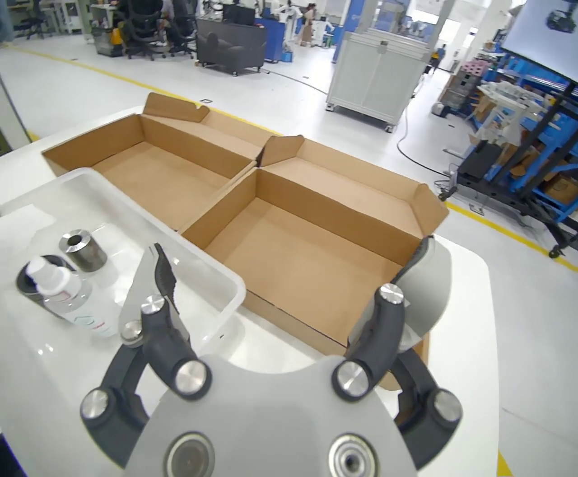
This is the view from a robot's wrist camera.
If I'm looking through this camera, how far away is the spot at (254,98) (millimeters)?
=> 2492 mm
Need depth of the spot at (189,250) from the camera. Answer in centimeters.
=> 23.6 cm
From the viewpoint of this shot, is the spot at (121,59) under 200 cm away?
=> no
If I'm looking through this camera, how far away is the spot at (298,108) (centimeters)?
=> 245.3 cm
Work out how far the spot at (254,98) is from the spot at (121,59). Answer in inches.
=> 89.6 in
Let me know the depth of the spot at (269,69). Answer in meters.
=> 3.505 m
